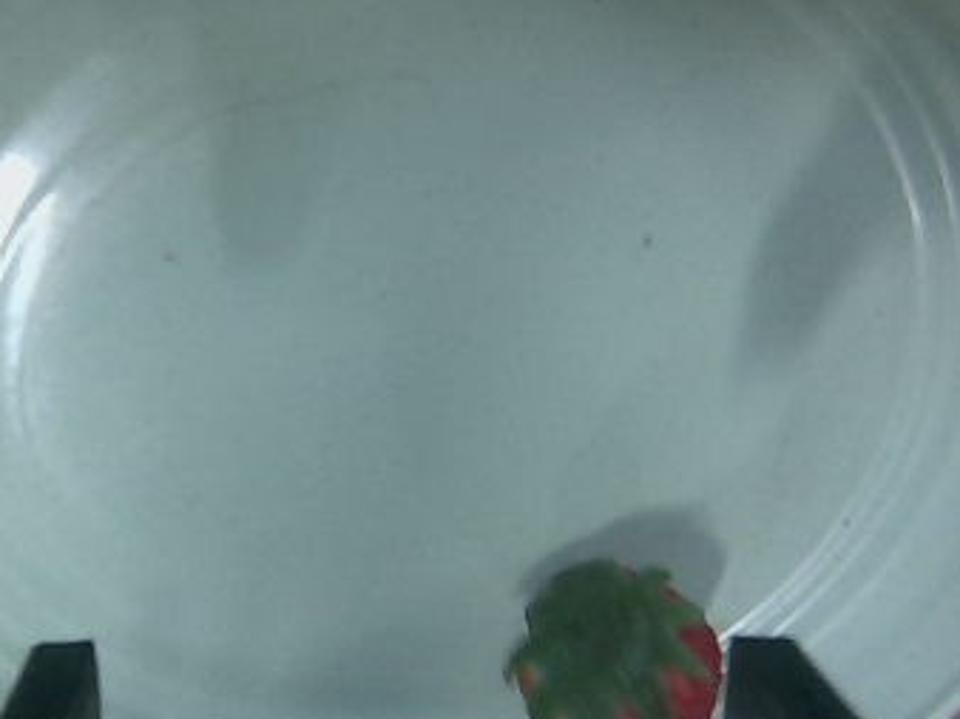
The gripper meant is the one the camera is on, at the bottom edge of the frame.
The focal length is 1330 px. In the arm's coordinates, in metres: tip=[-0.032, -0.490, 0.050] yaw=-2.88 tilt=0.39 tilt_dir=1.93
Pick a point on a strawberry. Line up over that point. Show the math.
Strawberry: pixel (614, 672)
Going straight down, the gripper lands at: (386, 457)
Offset right in the image ≈ 0.033 m
Offset up in the image ≈ -0.031 m
Image right, in the arm's axes = (cos(yaw), sin(yaw)) = (cos(-2.88), sin(-2.88)) = (-0.966, -0.259)
Image up, in the arm's axes = (-sin(yaw), cos(yaw)) = (0.259, -0.966)
Move = offset right × image right + offset up × image up = 0.033 × (-0.966, -0.259) + (-0.031) × (0.259, -0.966) = (-0.040, 0.021) m
New position = tip + move = (-0.032, -0.490) + (-0.040, 0.021) = (-0.072, -0.469) m
Distance to move = √((-0.040)² + 0.021²) = 0.045 m
Lined up to begin with (within 0.02 m)? 0.045 ≥ 0.02, so no
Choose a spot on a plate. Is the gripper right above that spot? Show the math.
Plate: pixel (367, 169)
Going straight down, the gripper lands at: (386, 457)
Offset right in the image ≈ -0.003 m
Offset up in the image ≈ 0.047 m
Image right, in the arm's axes = (cos(yaw), sin(yaw)) = (cos(-2.88), sin(-2.88)) = (-0.966, -0.259)
Image up, in the arm's axes = (-sin(yaw), cos(yaw)) = (0.259, -0.966)
Move = offset right × image right + offset up × image up = -0.003 × (-0.966, -0.259) + 0.047 × (0.259, -0.966) = (0.015, -0.045) m
New position = tip + move = (-0.032, -0.490) + (0.015, -0.045) = (-0.017, -0.535) m
Distance to move = √(0.015² + (-0.045)²) = 0.047 m
Lined up (within 0.02 m)? 0.047 ≥ 0.02, so no
